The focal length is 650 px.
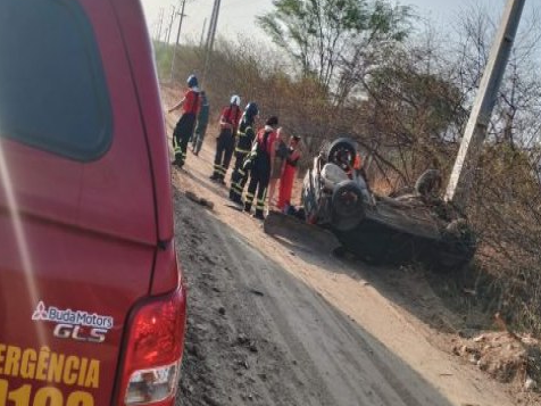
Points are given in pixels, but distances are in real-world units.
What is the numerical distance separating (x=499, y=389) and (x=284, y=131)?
1525 cm

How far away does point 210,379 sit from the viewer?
4.33m

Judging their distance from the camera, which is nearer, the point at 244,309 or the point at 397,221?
the point at 244,309

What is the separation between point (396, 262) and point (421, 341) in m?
2.37

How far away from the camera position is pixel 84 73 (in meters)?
1.56

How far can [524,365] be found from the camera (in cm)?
670

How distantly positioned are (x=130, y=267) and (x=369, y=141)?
48.0 feet

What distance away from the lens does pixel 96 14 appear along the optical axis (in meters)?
1.58

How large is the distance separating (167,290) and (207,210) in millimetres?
8541

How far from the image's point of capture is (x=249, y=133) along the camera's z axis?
1269 cm

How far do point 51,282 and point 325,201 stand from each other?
8389 mm

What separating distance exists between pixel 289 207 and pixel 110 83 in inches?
389

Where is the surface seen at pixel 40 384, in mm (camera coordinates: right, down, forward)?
(-513, 406, 1420)

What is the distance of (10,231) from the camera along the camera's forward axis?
1399 millimetres

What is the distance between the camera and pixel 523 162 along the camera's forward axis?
9.77 metres

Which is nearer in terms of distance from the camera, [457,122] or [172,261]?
[172,261]

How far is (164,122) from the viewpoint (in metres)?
1.64

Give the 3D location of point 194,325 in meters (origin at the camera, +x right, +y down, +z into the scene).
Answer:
(-0.60, 0.97, 5.06)

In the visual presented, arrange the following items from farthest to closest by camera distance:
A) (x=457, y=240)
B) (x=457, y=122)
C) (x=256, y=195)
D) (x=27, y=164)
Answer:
(x=457, y=122) > (x=256, y=195) > (x=457, y=240) > (x=27, y=164)

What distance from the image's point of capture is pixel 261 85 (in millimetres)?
28058

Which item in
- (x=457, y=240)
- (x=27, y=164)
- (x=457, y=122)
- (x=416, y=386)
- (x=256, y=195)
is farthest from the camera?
(x=457, y=122)

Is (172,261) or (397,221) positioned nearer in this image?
(172,261)

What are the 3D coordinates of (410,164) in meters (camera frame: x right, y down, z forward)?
(3.10, -0.85, 14.39)
